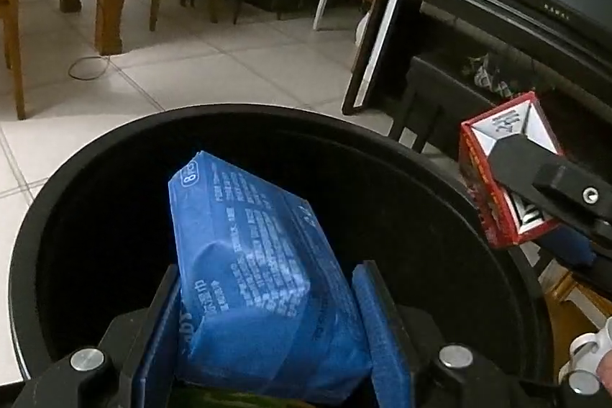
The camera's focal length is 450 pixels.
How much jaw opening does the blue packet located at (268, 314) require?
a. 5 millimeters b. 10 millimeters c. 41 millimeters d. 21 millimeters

c.

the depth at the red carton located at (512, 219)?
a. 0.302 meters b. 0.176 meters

b.

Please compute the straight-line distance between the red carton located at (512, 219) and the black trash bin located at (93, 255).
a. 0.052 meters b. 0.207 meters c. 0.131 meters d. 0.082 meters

b.

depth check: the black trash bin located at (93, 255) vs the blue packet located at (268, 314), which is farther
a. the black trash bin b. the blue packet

a.

